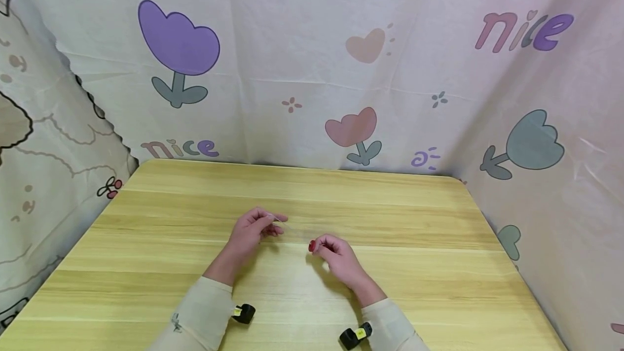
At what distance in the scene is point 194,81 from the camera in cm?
51.9

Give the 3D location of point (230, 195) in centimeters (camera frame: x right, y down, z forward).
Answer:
(-21.8, 5.8, 61.9)

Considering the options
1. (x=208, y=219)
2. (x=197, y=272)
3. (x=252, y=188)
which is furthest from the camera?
(x=252, y=188)

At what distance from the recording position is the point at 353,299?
0.46 meters

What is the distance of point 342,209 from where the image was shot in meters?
0.61

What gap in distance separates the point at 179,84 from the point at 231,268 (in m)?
0.46

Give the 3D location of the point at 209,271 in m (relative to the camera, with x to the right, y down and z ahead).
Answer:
(-0.173, 0.181, 0.394)

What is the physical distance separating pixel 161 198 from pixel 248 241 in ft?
1.10

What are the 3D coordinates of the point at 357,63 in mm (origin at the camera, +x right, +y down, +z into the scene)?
(101, -274, 498)

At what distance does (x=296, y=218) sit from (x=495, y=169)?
55.6 centimetres

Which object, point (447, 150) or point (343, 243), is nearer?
point (343, 243)

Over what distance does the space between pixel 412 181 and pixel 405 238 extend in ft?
0.81

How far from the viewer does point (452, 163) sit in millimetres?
743

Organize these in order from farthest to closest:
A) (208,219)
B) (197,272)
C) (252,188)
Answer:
(252,188)
(208,219)
(197,272)

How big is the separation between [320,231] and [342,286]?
14.1cm

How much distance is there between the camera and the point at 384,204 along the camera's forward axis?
0.64 meters

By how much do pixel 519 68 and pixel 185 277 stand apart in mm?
875

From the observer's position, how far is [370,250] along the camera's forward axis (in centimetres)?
54.1

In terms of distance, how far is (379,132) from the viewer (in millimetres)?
655

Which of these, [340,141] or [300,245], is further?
[340,141]

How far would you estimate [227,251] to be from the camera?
1.342 feet

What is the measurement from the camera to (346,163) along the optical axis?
73.3 cm

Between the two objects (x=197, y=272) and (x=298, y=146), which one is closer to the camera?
(x=197, y=272)
